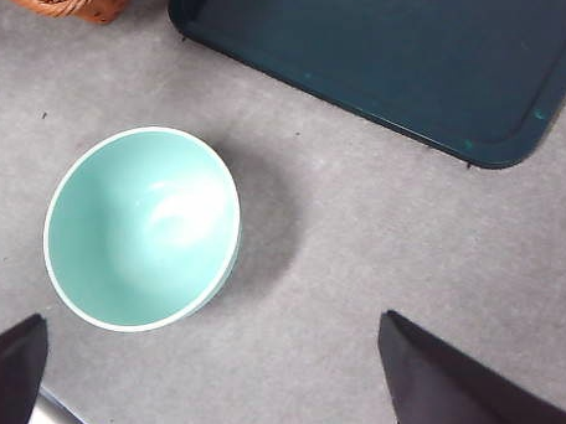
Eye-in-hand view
Exercise: find the lateral displacement from the fingertips to the dark tray at x=390, y=20. Answer in cm. Leave out the unit. Count right as positive. -> 11.5
how far ahead of the gripper tips is the dark tray at x=390, y=20 along its axis
Answer in cm. Leave out the unit. -> 27.8
To aim at the dark tray at x=390, y=20, must I shift up or down in what my camera sees? -> up
